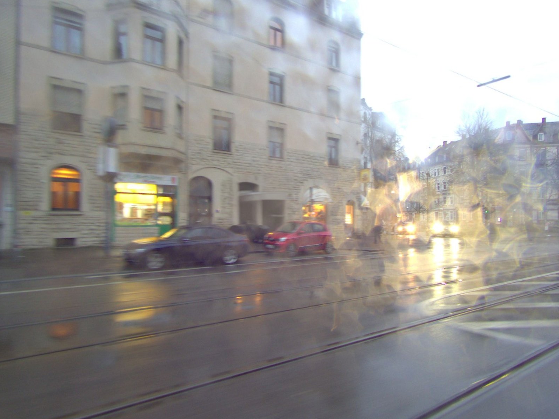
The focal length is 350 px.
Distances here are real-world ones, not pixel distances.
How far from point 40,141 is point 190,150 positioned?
22.2 feet

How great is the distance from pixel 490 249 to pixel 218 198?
87.1 feet

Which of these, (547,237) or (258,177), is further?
(547,237)

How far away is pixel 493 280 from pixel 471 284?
35.9 inches

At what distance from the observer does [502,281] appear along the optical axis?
777cm

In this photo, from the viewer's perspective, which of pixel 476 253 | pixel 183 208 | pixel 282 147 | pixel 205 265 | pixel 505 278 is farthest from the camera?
pixel 476 253

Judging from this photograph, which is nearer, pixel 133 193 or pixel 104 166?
pixel 104 166

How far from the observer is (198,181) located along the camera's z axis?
64.6 ft

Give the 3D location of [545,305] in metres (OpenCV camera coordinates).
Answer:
(17.78, 6.14, 22.72)

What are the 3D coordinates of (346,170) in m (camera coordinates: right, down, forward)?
(5.03, -2.78, 25.94)

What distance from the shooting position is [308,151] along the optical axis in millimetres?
23911

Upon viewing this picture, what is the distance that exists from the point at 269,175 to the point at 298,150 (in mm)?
2925

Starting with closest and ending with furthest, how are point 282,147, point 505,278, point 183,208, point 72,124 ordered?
point 505,278
point 72,124
point 183,208
point 282,147

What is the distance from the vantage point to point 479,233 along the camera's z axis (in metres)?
32.9

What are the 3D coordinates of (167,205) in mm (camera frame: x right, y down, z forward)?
(-6392, -202, 19842)

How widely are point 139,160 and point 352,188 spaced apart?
51.2 feet

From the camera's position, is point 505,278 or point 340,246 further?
point 340,246

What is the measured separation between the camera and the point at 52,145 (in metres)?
15.6

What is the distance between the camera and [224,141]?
2021 cm

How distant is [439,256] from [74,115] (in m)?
17.3

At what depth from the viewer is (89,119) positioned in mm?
16438

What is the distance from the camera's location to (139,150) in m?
16.6

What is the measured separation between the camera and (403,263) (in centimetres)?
1145
